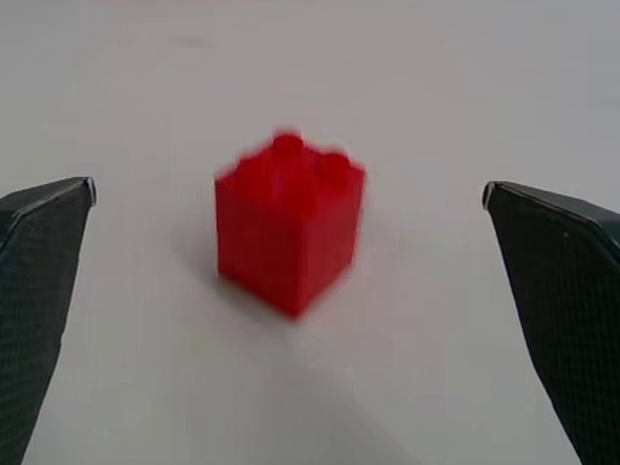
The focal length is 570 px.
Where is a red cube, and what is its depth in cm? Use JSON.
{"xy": [288, 220], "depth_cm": 15.1}
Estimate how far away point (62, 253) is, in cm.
8.6
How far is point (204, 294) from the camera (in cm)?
17.3
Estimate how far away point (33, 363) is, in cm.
7.4
